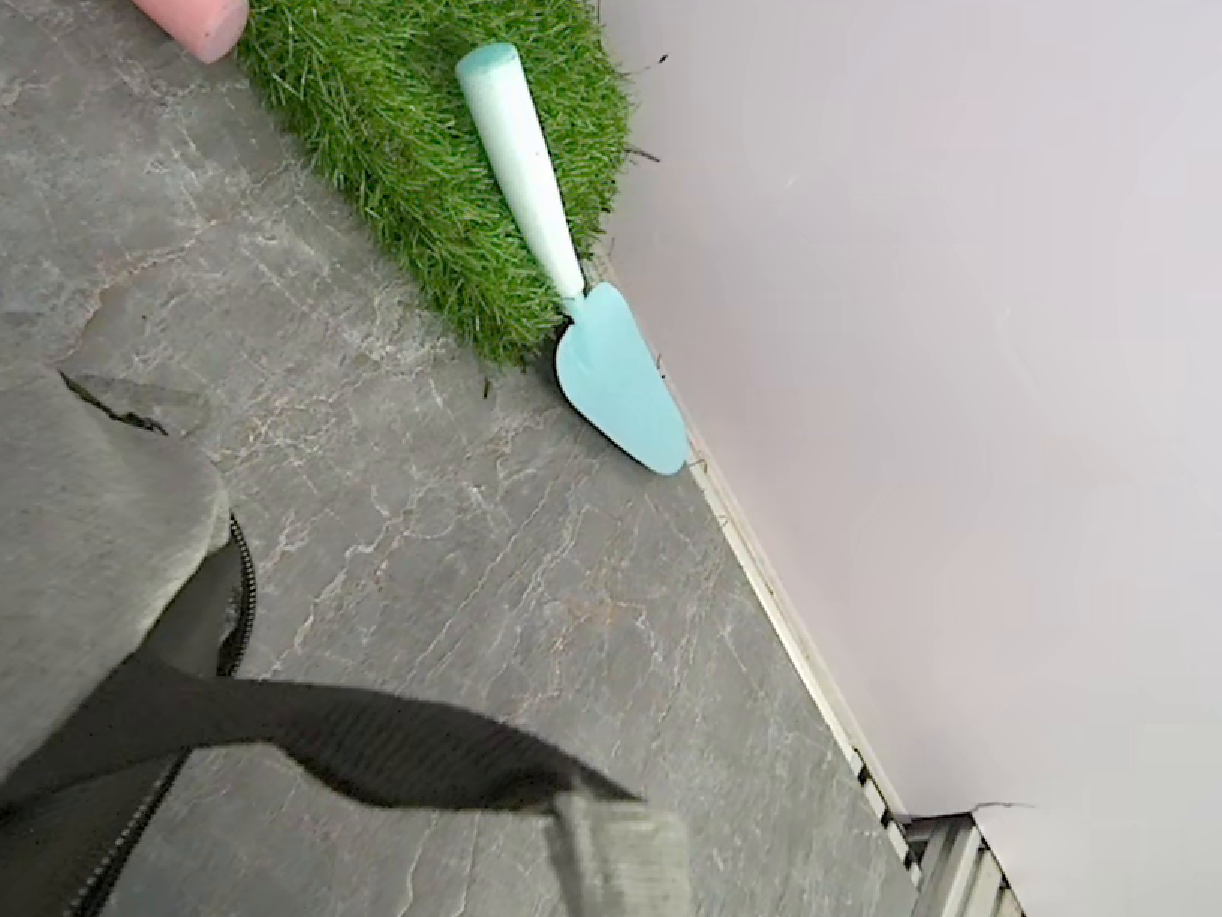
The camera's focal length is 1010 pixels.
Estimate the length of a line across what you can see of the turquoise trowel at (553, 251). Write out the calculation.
True size ≈ 18.8 cm
Edge pixels: (466, 57), (651, 468)
Apparent size = √((651 - 466)² + (468 - 57)²) = 451 px
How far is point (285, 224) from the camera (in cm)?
37.8
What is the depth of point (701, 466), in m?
0.537
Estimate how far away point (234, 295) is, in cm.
35.6
